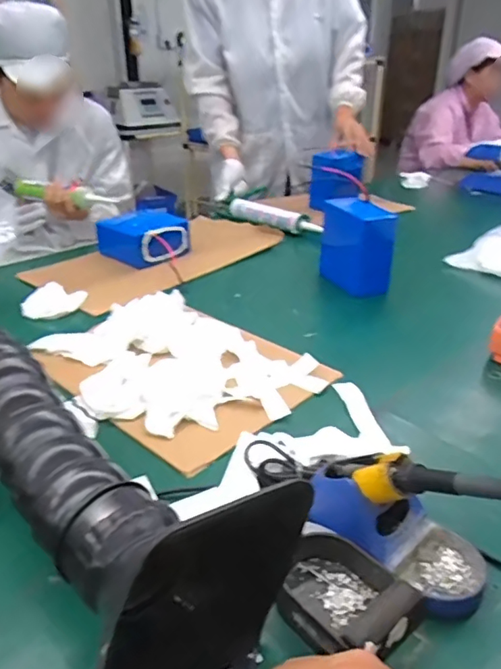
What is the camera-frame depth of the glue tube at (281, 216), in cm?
124.7
